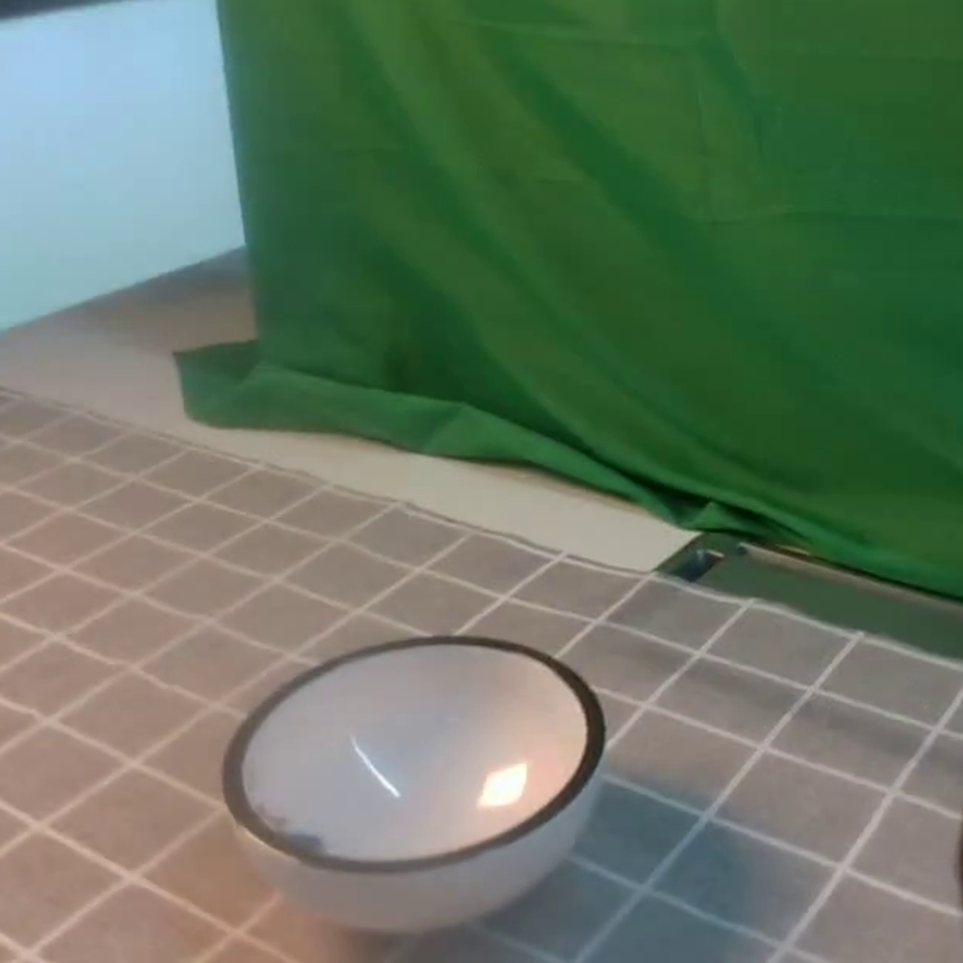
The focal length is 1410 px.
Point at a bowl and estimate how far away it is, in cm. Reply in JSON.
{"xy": [410, 786], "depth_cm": 45.0}
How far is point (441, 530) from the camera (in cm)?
64.6
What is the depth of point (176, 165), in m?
1.751
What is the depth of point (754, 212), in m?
0.577
